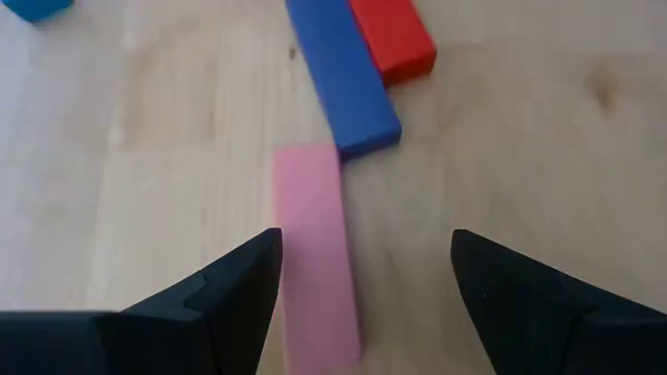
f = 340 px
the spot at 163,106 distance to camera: 0.15 metres
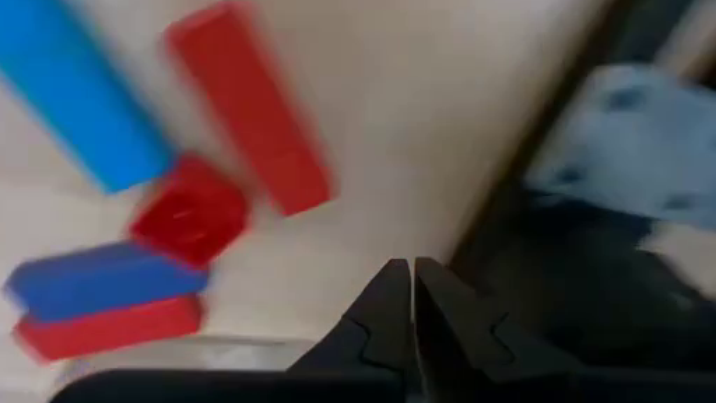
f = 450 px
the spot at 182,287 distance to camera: 0.19 metres
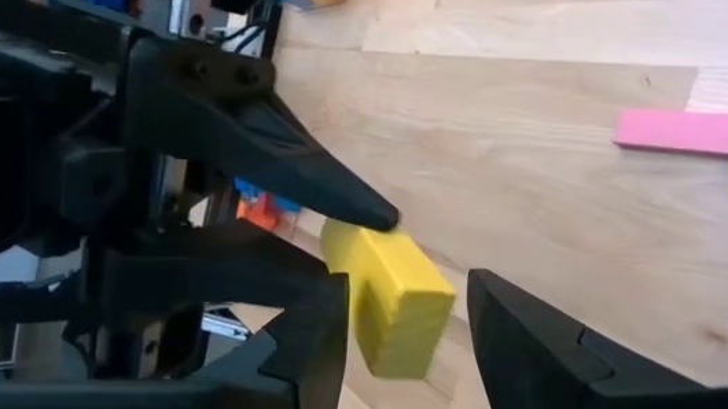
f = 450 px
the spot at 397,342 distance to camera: 0.10 metres
